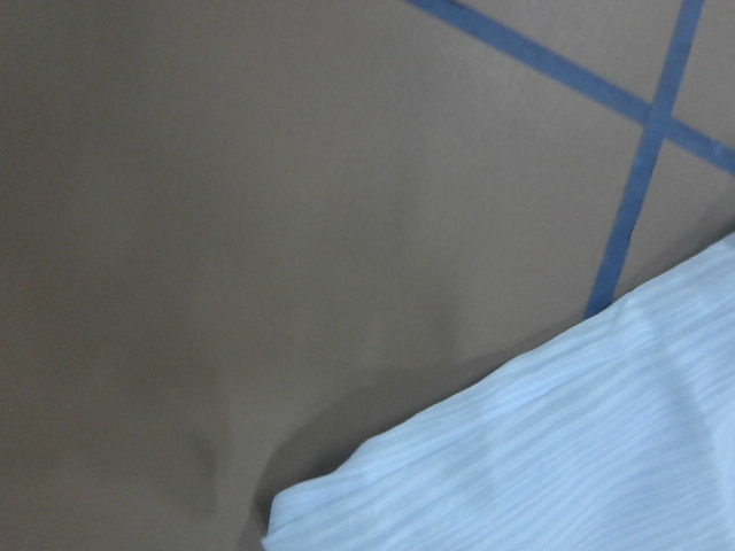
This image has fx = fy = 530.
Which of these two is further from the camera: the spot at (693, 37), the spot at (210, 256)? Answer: The spot at (693, 37) is farther.
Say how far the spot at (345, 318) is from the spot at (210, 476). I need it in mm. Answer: Around 61 mm.
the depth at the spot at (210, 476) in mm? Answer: 156 mm from the camera.
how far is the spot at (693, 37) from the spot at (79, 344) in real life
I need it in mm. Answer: roughly 230 mm
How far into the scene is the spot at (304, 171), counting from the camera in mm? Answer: Estimated at 163 mm.
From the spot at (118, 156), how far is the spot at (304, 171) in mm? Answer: 52 mm
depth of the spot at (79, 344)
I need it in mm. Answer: 147 mm from the camera.
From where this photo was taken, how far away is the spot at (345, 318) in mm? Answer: Estimated at 166 mm.
